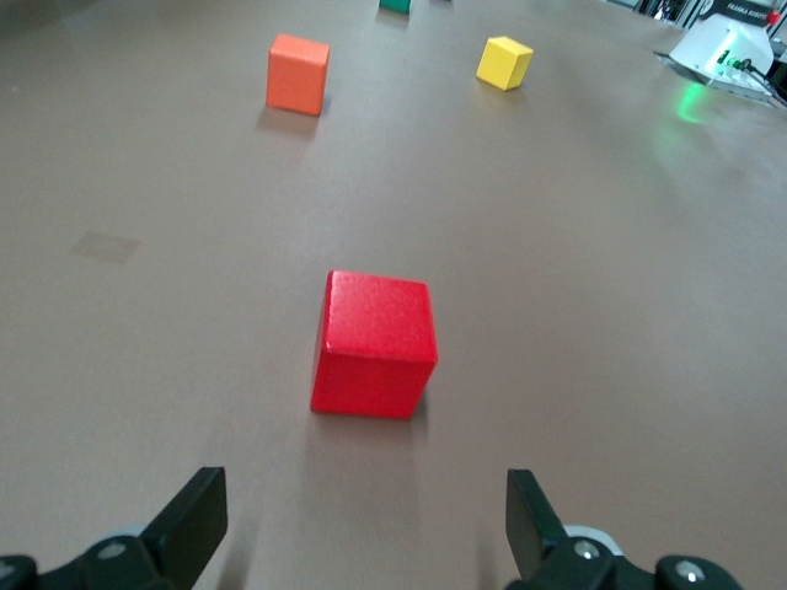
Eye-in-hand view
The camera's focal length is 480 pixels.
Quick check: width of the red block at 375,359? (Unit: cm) 5 cm
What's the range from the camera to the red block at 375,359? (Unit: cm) 20 cm
